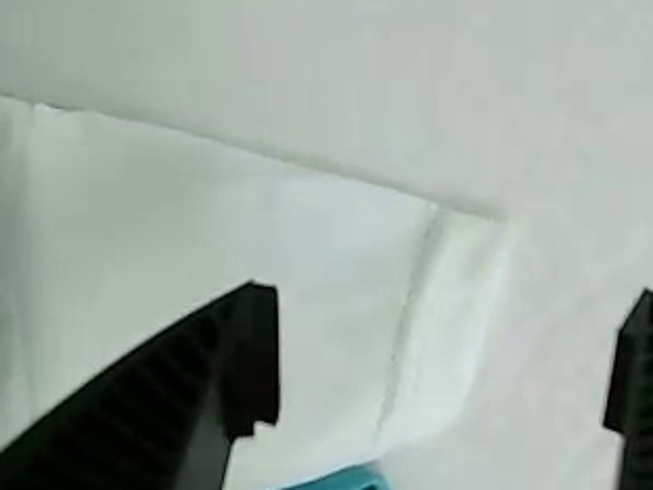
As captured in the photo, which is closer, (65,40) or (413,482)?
(65,40)

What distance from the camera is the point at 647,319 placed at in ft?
0.397

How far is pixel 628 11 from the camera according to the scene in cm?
19.5

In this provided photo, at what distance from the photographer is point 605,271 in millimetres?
212

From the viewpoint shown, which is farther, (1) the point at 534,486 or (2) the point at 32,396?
(1) the point at 534,486

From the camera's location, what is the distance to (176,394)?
11.1 centimetres

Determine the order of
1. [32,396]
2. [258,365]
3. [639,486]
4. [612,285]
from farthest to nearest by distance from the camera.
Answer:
1. [612,285]
2. [32,396]
3. [258,365]
4. [639,486]

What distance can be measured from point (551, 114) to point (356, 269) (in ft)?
0.178

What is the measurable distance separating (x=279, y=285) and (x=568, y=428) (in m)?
0.075

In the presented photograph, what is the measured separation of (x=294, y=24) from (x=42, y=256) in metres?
0.070

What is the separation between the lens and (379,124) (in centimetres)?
20.3

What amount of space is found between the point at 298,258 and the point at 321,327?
0.058ft

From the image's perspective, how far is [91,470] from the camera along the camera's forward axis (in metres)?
0.097

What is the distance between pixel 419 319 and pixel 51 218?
0.084 m

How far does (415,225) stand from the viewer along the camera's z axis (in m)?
0.209

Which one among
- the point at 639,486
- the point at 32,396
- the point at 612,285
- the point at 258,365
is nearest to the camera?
the point at 639,486

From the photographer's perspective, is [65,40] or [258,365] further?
[65,40]

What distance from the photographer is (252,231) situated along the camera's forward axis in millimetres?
205

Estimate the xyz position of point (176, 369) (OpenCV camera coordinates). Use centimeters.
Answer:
(-1.8, 1.5, 11.3)

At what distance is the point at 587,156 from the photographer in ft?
0.670

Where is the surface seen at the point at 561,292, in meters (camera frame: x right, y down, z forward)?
(0.053, 0.010, 0.214)

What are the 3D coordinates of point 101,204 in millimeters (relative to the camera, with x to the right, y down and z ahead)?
(-46, -8, 193)

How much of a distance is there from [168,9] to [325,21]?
0.033 metres
